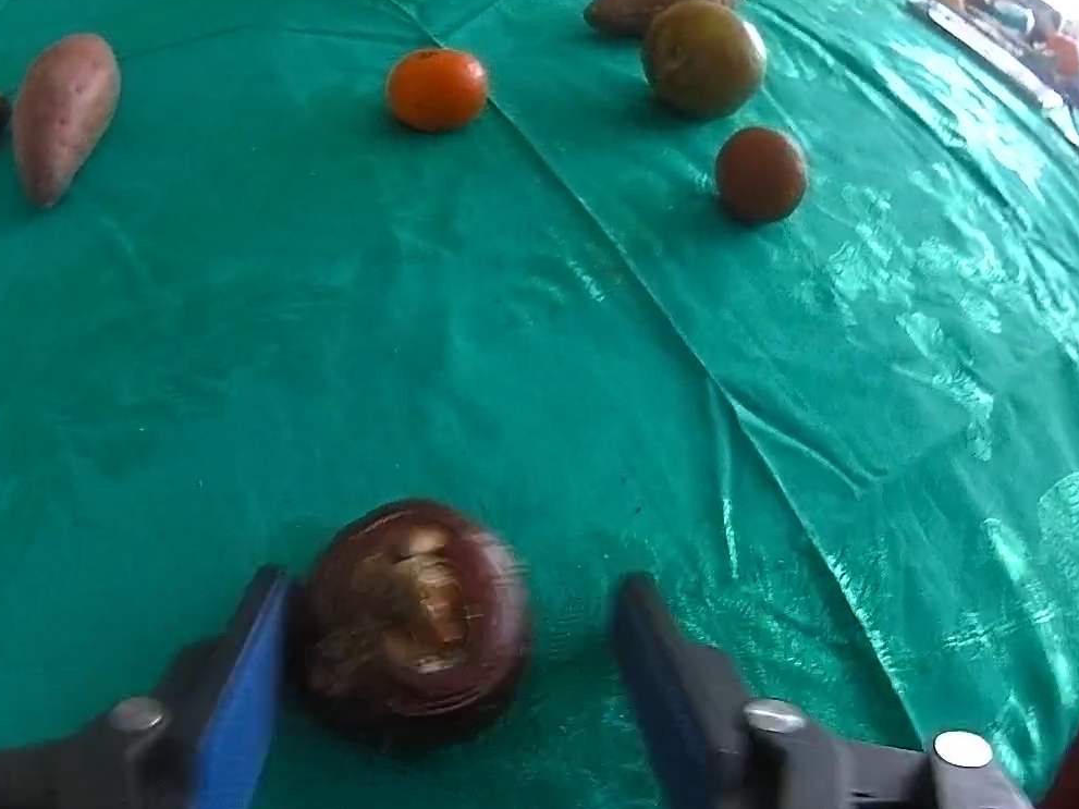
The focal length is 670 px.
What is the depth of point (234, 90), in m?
0.230
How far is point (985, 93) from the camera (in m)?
0.335
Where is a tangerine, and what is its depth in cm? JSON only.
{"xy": [434, 90], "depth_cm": 20.2}
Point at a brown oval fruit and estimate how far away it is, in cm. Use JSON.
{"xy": [409, 651], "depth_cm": 10.1}
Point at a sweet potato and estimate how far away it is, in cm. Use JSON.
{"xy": [65, 100], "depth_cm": 18.2}
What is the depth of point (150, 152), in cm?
20.5
